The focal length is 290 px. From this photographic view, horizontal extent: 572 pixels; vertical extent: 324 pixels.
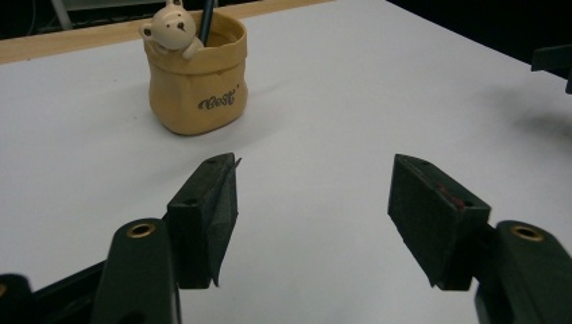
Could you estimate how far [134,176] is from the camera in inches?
8.48

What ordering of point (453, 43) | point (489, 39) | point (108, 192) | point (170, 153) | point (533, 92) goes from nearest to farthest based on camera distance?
point (108, 192) < point (170, 153) < point (533, 92) < point (453, 43) < point (489, 39)

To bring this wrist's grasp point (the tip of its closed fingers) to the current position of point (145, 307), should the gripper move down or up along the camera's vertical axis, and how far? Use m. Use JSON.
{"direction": "down", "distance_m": 0.018}

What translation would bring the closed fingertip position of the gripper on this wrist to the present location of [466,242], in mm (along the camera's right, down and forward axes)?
(33, 13, -42)

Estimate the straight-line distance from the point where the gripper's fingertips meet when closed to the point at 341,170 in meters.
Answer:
0.144

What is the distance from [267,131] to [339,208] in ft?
0.324

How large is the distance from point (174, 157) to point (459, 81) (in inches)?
14.95

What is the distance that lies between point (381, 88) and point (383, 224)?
200 mm

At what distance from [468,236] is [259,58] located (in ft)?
1.111

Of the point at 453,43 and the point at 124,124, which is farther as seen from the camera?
the point at 453,43

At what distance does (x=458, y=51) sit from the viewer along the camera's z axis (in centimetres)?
46.3

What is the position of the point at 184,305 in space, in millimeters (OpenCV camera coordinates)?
(-56, 80, 160)

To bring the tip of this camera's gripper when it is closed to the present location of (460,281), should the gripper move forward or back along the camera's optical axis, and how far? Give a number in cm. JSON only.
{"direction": "back", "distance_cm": 3.9}

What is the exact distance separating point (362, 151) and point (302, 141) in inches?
2.22

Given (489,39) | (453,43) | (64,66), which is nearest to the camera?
(64,66)

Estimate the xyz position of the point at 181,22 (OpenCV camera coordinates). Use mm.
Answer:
(-66, -89, 185)

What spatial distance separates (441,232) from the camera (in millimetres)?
74

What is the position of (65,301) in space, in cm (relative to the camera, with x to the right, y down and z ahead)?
(-4.5, 2.9, 6.0)

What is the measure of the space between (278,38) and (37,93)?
0.286 metres

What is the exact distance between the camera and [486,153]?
0.977 feet

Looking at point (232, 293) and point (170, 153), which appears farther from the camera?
point (170, 153)

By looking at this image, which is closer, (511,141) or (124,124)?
(124,124)

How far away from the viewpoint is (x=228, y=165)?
0.093 metres

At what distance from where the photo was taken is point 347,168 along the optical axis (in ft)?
0.834

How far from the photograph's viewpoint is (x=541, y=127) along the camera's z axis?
13.55 inches

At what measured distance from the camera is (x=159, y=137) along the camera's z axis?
0.815ft

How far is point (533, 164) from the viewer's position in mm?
295
